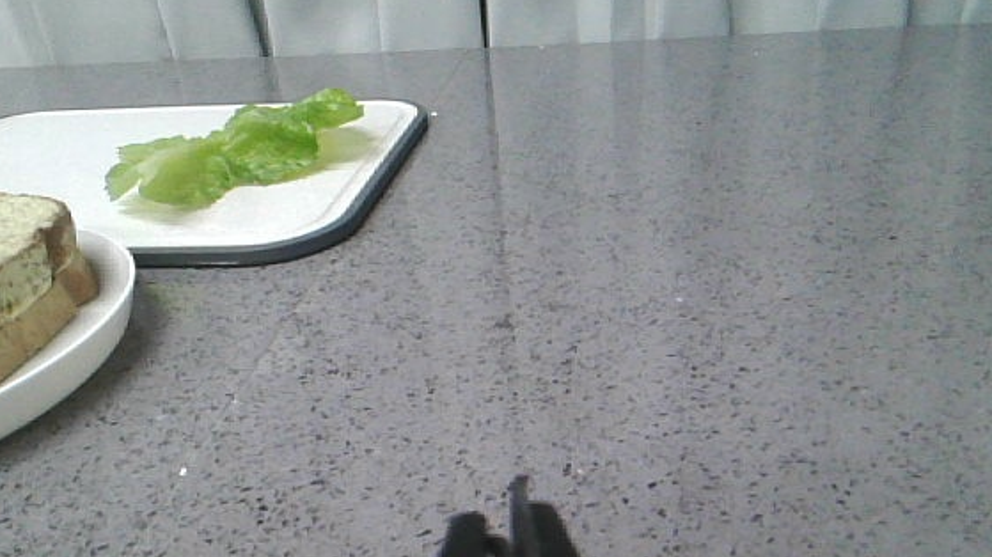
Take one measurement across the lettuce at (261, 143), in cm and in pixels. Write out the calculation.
Physical span: about 14.6 cm
Endpoints: (109, 192), (363, 112)
Span in the image = sqrt((363 - 109)^2 + (192 - 112)^2) = 266 px
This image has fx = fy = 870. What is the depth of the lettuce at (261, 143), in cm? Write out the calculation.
Depth = focal length * physical span / span in the image = 870 * 14.6 / 266 = 47.8 cm
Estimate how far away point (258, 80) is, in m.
0.689
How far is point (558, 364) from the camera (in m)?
0.291
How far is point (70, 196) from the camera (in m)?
0.460
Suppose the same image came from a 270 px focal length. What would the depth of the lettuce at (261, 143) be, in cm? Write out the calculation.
Depth = focal length * physical span / span in the image = 270 * 14.6 / 266 = 14.8 cm
